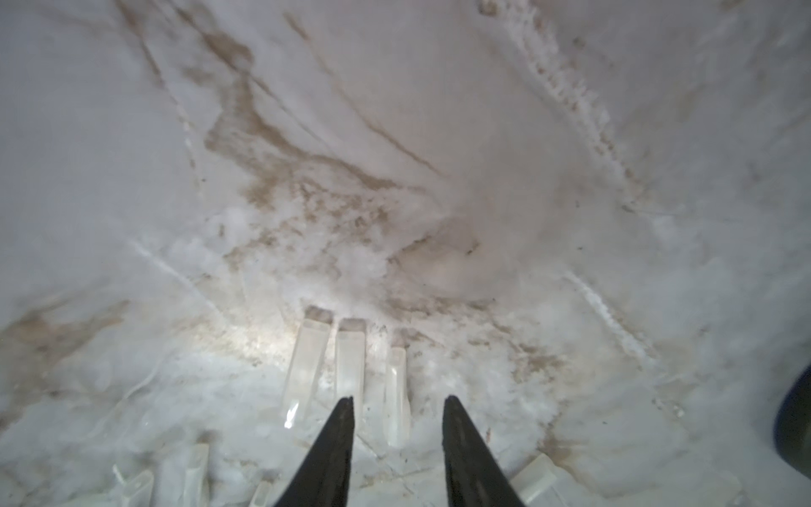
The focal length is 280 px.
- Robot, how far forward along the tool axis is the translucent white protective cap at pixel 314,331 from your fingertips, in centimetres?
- 2.6 cm
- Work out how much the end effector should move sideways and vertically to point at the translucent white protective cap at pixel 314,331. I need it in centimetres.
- left: 3.5 cm, up: 1.0 cm
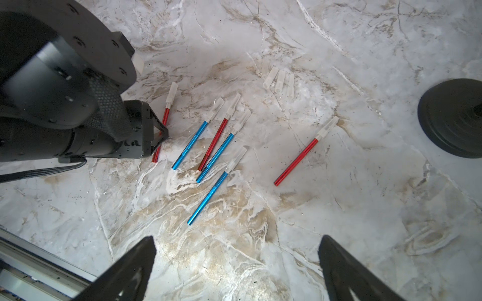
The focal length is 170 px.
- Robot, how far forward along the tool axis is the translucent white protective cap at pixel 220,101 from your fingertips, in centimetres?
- 24.2 cm
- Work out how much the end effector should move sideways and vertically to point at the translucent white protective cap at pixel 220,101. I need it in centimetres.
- left: 3.4 cm, up: 2.4 cm
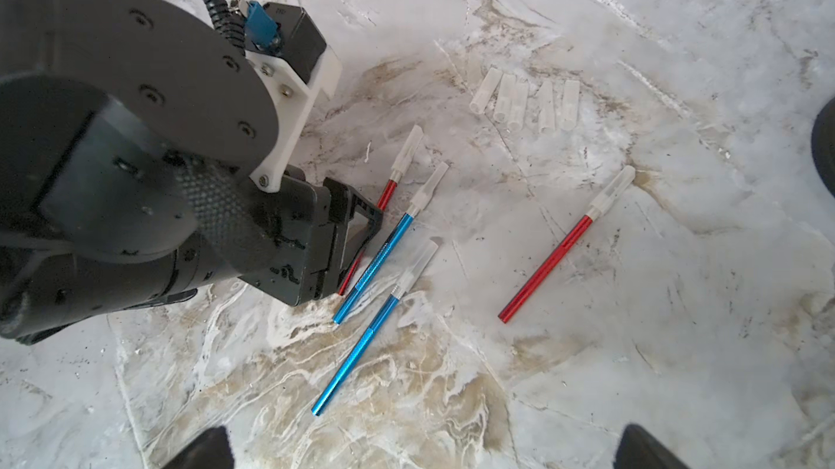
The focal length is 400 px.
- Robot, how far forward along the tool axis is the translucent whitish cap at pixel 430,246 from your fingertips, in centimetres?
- 20.3 cm
